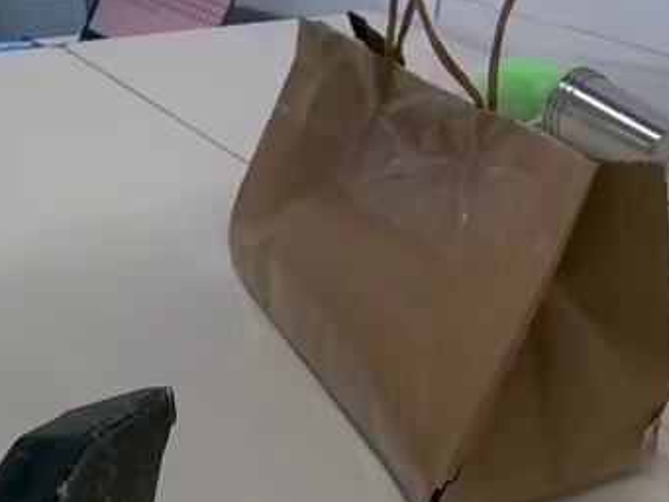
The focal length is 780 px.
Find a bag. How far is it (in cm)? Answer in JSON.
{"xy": [467, 275], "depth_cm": 25.0}
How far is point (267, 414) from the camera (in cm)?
31.2
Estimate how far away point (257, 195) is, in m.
0.360
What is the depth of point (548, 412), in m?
0.259
